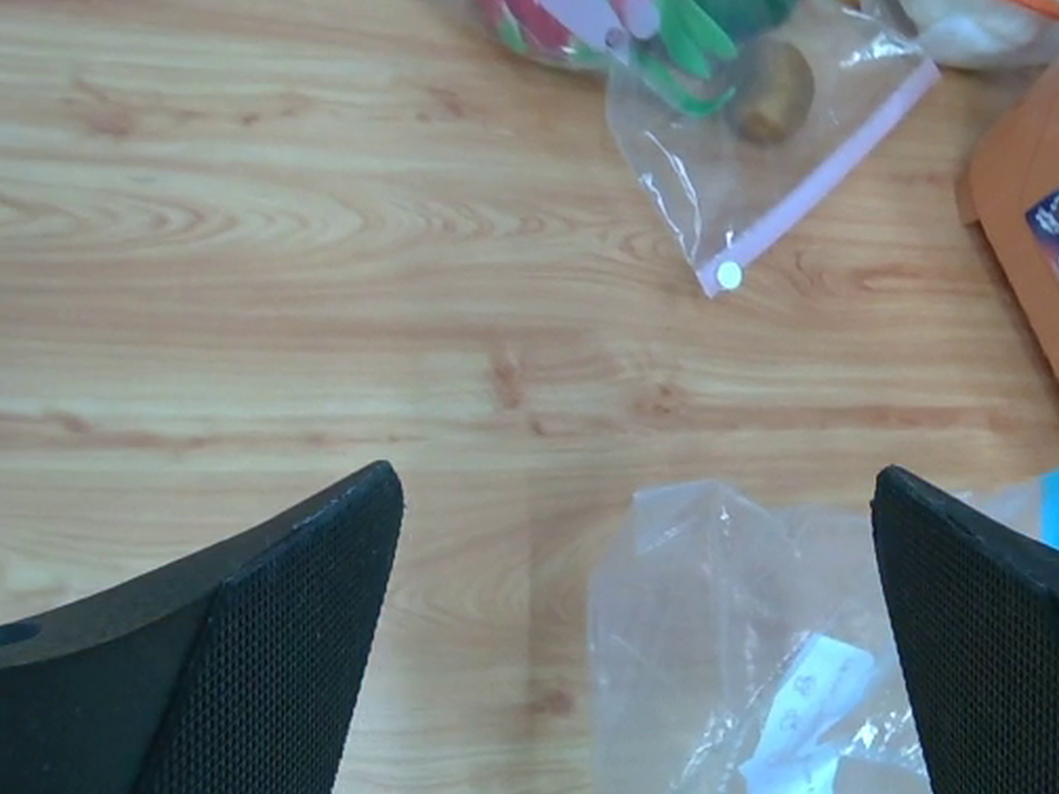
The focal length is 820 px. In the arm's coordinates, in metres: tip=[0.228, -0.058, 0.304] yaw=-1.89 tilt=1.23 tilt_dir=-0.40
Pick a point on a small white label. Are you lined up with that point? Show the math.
Small white label: pixel (788, 774)
Going straight down, the gripper lands at: (505, 603)
Error right in the picture ≈ 0.112 m
Error up in the picture ≈ -0.071 m
Picture right, in the arm's axes = (cos(yaw), sin(yaw)) = (cos(-1.89), sin(-1.89)) = (-0.314, -0.949)
Picture up, in the arm's axes = (-sin(yaw), cos(yaw)) = (0.949, -0.314)
Move = error right * picture right + error up * picture up = 0.112 * (-0.314, -0.949) + (-0.071) * (0.949, -0.314) = (-0.103, -0.084) m
Target = tip + move = (0.228, -0.058) + (-0.103, -0.084) = (0.125, -0.142) m
Length of the move = sqrt((-0.103)^2 + (-0.084)^2) = 0.133 m
Lined up (within 0.02 m)? 0.133 >= 0.02, so no
